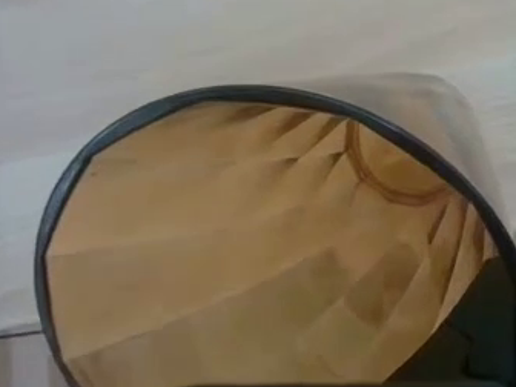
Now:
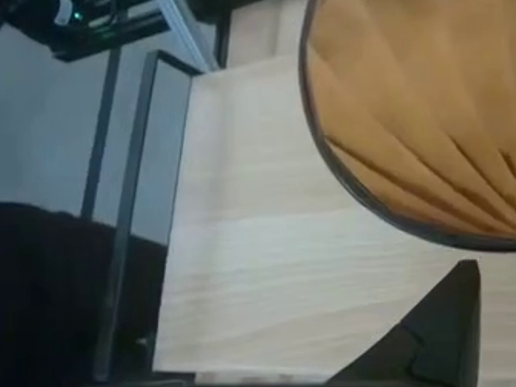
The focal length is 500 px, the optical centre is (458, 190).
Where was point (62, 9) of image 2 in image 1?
out of view
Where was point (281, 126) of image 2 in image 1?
[44, 59]
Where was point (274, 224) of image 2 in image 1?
[50, 165]
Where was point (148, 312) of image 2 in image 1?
out of view
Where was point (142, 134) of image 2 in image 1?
out of view
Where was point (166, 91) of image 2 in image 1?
out of view
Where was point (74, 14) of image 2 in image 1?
out of view
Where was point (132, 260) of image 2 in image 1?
out of view
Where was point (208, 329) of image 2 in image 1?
out of view
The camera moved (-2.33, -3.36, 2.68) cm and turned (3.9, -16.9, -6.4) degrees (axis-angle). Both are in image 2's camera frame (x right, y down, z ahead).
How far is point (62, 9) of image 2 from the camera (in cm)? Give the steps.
Same point in image 1: out of view, so can't triangulate
Depth by eye ≈ 60.2 cm
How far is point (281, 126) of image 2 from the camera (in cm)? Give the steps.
Same point in image 1: (44, 59)
Lens distortion: too large to triangulate
Depth by eye ≈ 30.6 cm
